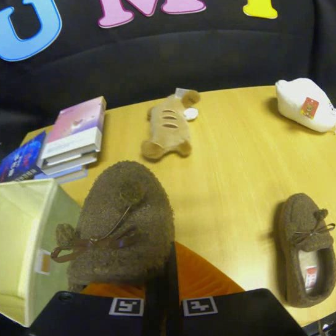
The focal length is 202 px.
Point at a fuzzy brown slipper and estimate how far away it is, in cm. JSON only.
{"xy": [125, 222], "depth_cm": 12.5}
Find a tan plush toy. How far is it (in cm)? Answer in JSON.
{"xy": [168, 126], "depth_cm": 46.3}
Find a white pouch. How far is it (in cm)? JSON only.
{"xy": [307, 105], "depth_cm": 37.1}
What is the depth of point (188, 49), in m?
0.59
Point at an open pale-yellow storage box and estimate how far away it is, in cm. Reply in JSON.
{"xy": [7, 244], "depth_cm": 29.9}
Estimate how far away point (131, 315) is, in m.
0.05
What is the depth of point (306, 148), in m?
0.40
